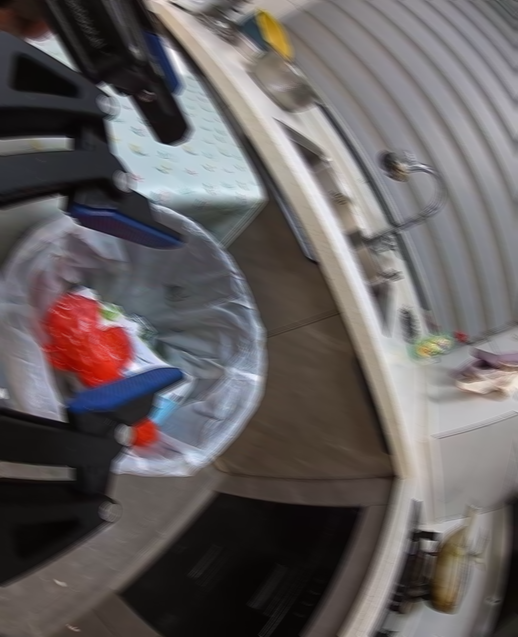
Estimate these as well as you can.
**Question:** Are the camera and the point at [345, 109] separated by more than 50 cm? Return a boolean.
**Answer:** true

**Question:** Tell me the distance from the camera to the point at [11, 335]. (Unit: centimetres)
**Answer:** 12.3 cm

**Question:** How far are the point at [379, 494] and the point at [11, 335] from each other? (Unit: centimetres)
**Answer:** 80.8 cm

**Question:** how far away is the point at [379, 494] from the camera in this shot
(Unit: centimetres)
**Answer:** 57.4 cm

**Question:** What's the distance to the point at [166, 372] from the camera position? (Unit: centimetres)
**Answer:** 11.1 cm

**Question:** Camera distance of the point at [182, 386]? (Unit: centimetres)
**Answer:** 30.8 cm

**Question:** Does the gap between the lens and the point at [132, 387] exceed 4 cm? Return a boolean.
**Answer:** true

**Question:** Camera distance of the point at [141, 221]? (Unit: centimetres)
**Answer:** 8.4 cm

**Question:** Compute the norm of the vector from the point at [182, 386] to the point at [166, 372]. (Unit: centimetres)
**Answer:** 21.0 cm

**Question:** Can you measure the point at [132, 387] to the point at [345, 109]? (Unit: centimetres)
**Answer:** 117.4 cm

